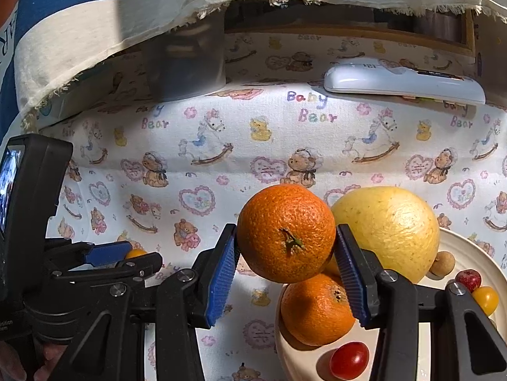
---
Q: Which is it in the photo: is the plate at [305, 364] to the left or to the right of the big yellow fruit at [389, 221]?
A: left
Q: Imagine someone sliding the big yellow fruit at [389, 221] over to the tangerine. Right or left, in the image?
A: left
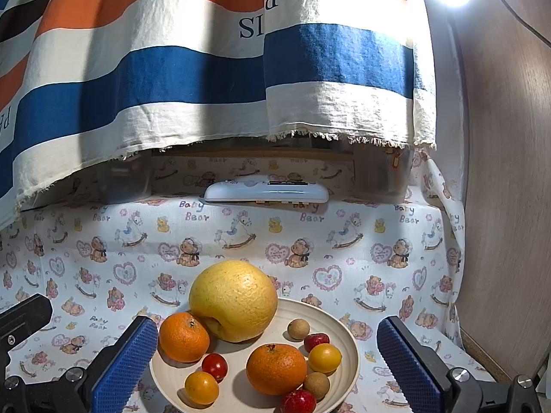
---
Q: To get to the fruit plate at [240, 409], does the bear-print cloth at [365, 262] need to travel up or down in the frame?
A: down
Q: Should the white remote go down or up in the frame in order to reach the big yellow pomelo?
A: down
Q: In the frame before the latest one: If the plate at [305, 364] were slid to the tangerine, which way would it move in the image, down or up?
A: up
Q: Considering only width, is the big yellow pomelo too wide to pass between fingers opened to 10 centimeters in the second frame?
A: no
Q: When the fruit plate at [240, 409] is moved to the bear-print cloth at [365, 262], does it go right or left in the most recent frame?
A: right
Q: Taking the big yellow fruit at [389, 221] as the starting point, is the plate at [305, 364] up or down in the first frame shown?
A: down
